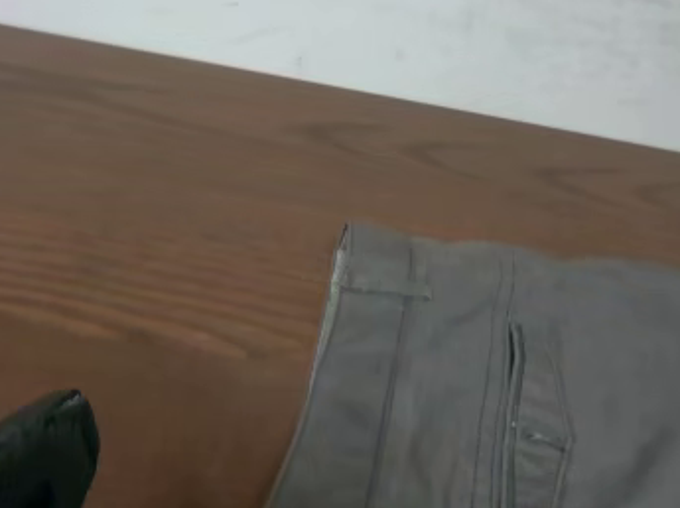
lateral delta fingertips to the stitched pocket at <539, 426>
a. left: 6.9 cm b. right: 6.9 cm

b

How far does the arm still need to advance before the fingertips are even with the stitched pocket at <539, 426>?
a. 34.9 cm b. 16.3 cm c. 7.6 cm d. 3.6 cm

b

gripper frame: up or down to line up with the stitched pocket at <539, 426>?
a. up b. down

b

